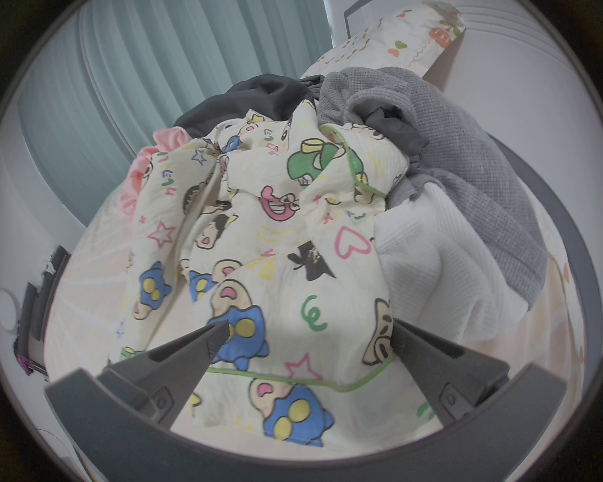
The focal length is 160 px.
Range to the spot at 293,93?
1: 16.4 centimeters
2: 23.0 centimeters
1
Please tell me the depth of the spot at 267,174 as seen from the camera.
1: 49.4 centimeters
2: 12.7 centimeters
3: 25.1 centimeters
2
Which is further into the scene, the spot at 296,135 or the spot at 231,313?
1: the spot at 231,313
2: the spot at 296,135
2
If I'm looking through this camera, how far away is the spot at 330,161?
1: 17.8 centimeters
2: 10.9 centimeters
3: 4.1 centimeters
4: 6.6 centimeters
2
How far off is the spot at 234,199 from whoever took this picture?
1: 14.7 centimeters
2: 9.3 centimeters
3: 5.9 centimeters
1
